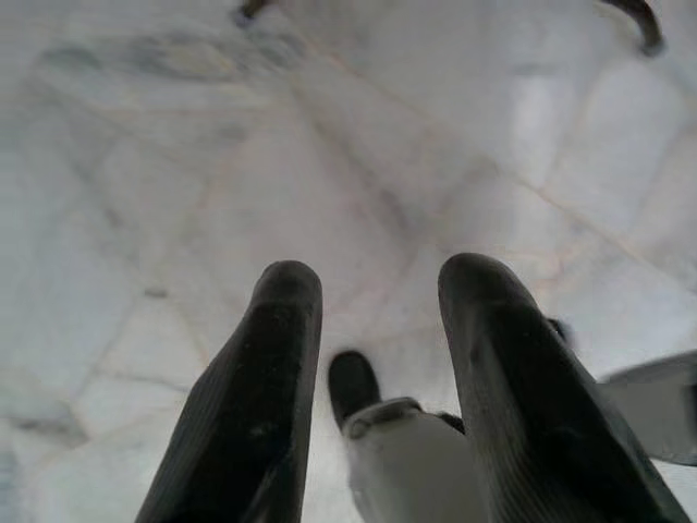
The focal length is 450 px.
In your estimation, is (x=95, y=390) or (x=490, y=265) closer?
(x=490, y=265)

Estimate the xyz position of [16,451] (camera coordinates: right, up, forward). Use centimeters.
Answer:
(-47.0, -26.9, 61.8)

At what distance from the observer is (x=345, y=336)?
2.097ft

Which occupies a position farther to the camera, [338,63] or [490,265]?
[338,63]

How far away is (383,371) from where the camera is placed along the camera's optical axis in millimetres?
640

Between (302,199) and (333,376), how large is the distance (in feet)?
0.843

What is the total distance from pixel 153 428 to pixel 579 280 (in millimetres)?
657

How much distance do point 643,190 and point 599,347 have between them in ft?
0.812

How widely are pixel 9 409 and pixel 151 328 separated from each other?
0.227 meters

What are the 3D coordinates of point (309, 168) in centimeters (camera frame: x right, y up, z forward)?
(-6.2, 13.4, 64.9)

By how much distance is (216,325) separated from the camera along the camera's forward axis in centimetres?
63.3

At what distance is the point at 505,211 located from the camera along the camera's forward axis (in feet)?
2.159

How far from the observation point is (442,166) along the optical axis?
658mm

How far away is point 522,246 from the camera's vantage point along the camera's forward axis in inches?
25.85

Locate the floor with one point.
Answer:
(163,163)

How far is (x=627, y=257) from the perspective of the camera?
2.176 feet

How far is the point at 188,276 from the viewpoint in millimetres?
636
